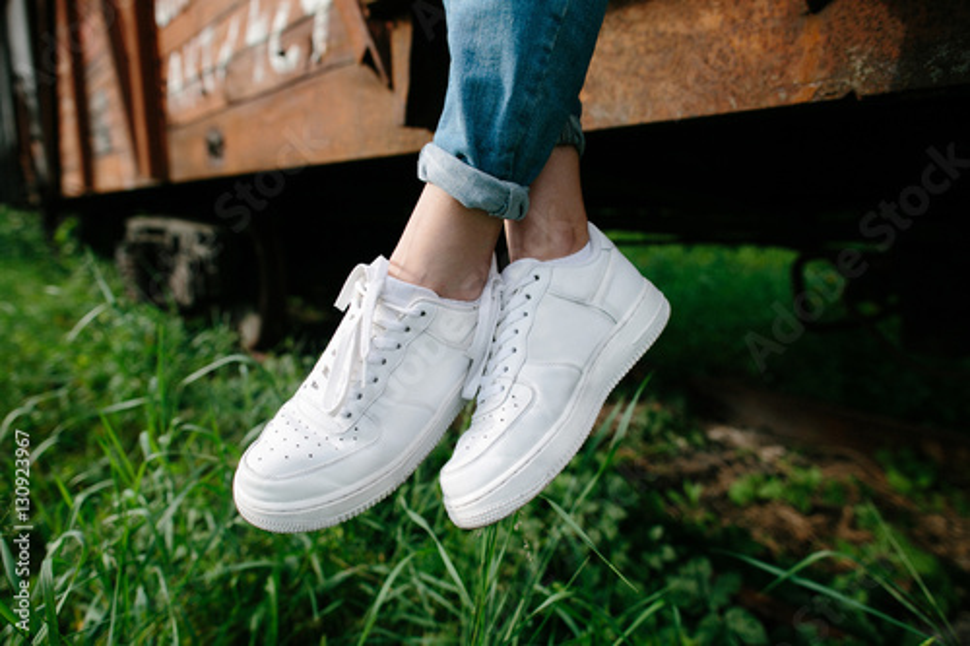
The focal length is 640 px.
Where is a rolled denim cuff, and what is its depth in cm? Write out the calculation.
Position in the image: (472, 185)
Edge pixels: (418, 158), (526, 210)
Size in the image = √((526 − 418)² + (210 − 158)²) = 120 px
Actual size ≈ 8.8 cm
Depth = focal length × actual size / size in the image = 640 × 8.8 / 120 = 46.9 cm
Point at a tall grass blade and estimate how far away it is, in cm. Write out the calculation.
Position in the image: (837, 596)
Edge pixels: (734, 553), (930, 635)
Size in the image = √((930 − 734)² + (635 − 553)²) = 212 px
Actual size ≈ 18.0 cm
Depth = focal length × actual size / size in the image = 640 × 18.0 / 212 = 54.3 cm
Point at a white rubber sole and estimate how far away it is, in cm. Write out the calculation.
Position in the image: (569, 419)
Edge pixels: (474, 528), (666, 299)
Size in the image = √((666 − 474)² + (528 − 299)²) = 299 px
Actual size ≈ 24.0 cm
Depth = focal length × actual size / size in the image = 640 × 24.0 / 299 = 51.4 cm
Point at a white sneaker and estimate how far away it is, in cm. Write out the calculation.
Position in the image: (549, 377)
Edge pixels: (460, 524), (619, 253)
Size in the image = √((619 − 460)² + (524 − 253)²) = 314 px
Actual size ≈ 25.9 cm
Depth = focal length × actual size / size in the image = 640 × 25.9 / 314 = 52.8 cm
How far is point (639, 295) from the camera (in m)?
0.56
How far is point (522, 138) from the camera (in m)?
0.46
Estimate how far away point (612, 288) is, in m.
0.55
